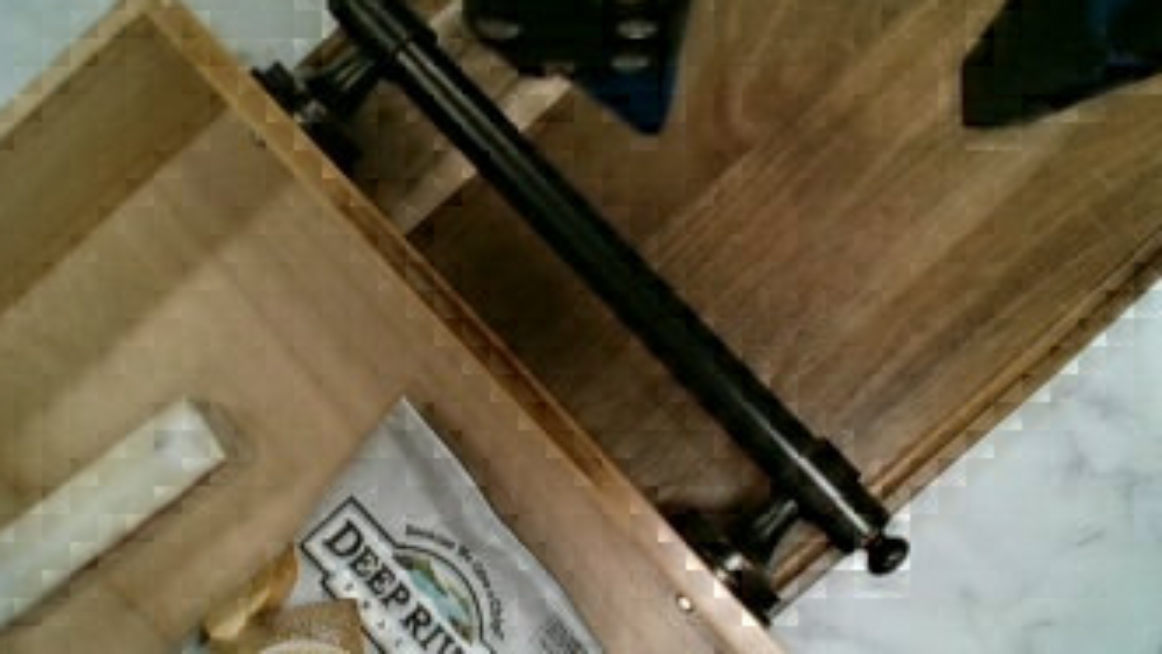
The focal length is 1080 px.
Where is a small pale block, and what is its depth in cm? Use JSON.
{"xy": [92, 526], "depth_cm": 41.2}
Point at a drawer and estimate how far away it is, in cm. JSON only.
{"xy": [197, 333], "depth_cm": 45.3}
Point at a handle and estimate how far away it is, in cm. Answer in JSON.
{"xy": [635, 299], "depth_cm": 38.2}
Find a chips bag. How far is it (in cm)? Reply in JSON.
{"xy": [372, 648], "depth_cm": 39.8}
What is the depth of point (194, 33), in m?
0.380
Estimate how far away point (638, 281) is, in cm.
38.3
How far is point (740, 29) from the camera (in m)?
0.462
